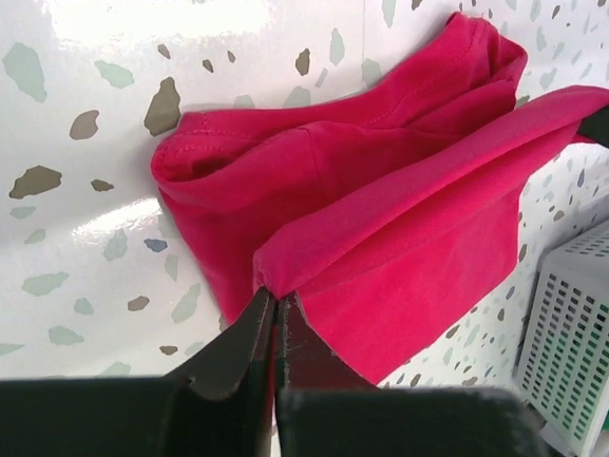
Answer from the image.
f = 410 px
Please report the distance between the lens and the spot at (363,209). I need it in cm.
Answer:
16.3 cm
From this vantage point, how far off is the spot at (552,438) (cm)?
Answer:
54.5 cm
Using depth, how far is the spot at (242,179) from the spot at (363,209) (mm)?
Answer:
58 mm
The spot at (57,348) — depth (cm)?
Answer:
18.7 cm
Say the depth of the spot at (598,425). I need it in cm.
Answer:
39.5 cm
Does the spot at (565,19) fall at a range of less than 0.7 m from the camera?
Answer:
Yes
